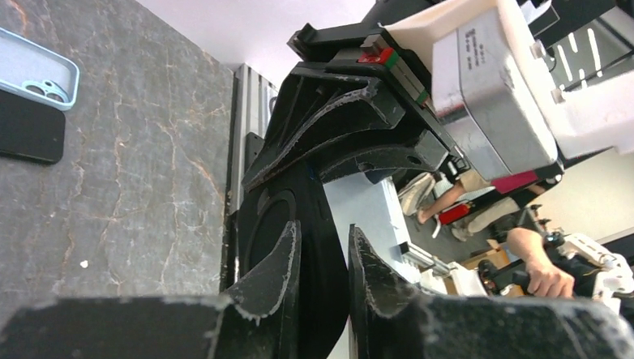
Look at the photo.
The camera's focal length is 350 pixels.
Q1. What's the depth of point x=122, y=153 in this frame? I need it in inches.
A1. 16.9 in

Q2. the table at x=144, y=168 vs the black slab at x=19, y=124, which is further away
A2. The table

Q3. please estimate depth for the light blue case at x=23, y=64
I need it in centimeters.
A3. 38.9 cm

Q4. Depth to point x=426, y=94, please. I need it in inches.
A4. 6.1 in

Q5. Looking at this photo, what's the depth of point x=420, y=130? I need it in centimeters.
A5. 16.0 cm

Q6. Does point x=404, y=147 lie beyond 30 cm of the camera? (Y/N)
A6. N

